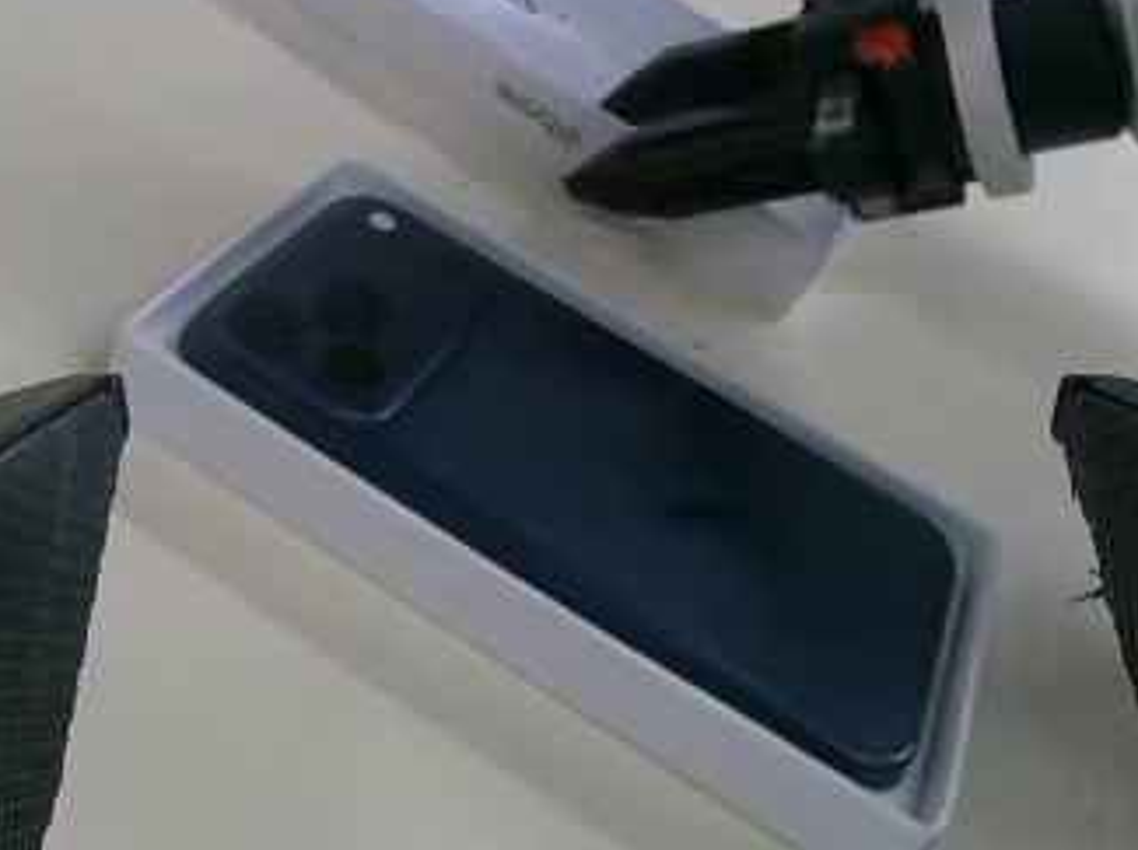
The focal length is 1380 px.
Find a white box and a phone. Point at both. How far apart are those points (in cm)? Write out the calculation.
White box: at (863, 834), depth ≈ 22.8 cm
Phone: at (737, 557), depth ≈ 25.7 cm
Offset across the image ≈ 4.4 cm
Depth offset = 25.7 − 22.8 = 2.9 cm
Straight-line distance = √(offset across the image² + depth offset²) = √(4.4² + 2.9²) = 5.3 cm
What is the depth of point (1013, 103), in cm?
30.6
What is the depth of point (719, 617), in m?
0.24
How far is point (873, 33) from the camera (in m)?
0.31
